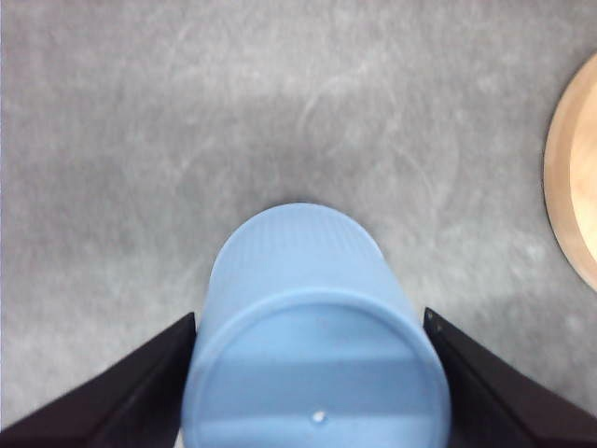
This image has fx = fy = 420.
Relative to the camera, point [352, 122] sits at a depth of 20.1 cm.
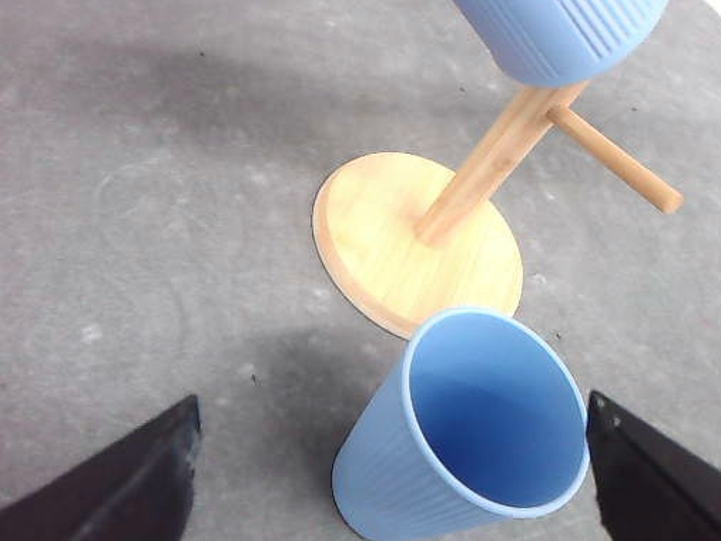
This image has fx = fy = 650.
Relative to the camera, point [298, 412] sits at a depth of 33.6 cm.
